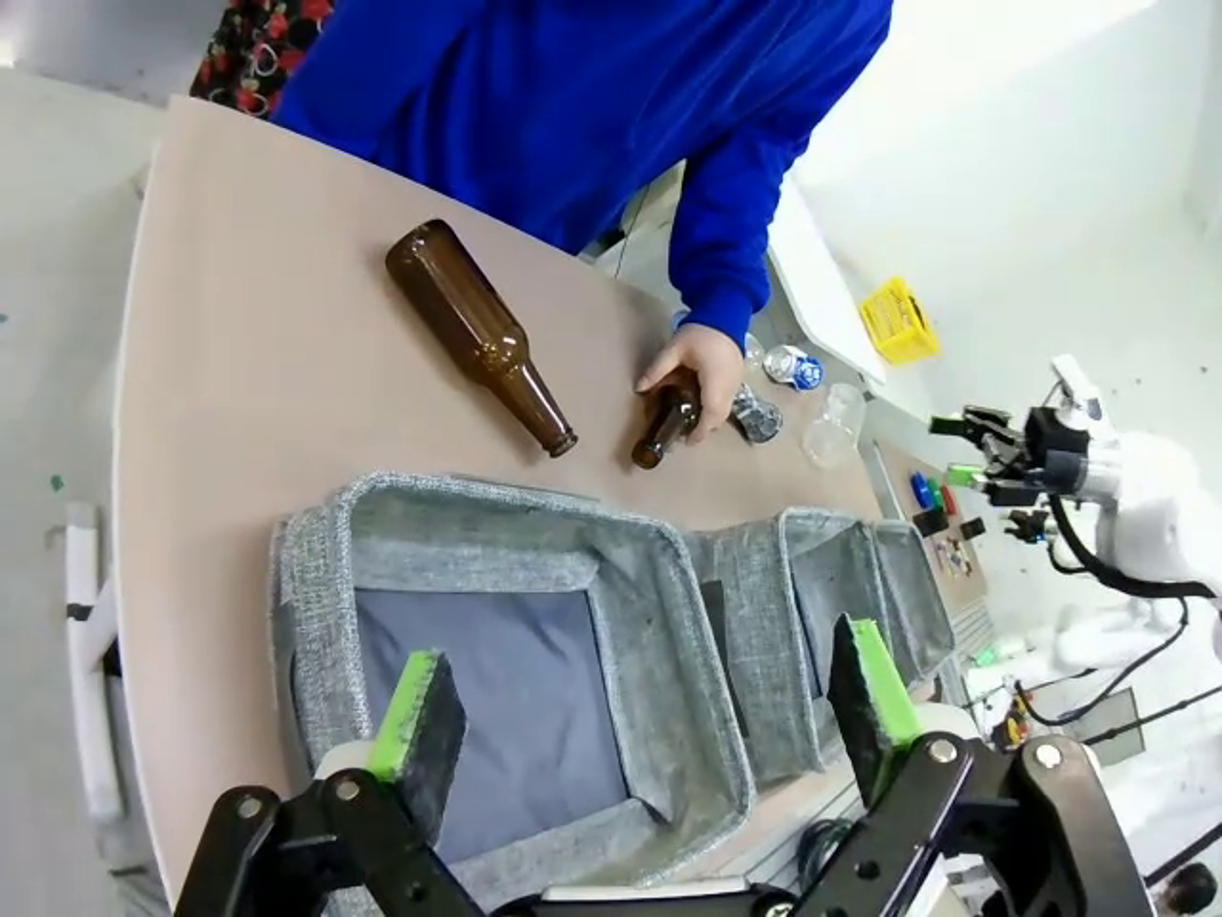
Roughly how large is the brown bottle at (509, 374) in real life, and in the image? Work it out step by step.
Physical size ≈ 19.4 cm
Opposite edges: (408, 235), (566, 452)
Apparent size = √((566 − 408)² + (452 − 235)²) = 268 px
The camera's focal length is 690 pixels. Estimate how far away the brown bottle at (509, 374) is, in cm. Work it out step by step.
Depth = focal length × physical size / apparent size = 690 × 19.4 / 268 = 49.9 cm
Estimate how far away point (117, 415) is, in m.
0.284
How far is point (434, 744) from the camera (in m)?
0.118
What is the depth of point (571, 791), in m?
0.414
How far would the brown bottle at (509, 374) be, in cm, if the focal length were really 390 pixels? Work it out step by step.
Depth = focal length × physical size / apparent size = 390 × 19.4 / 268 = 28.2 cm
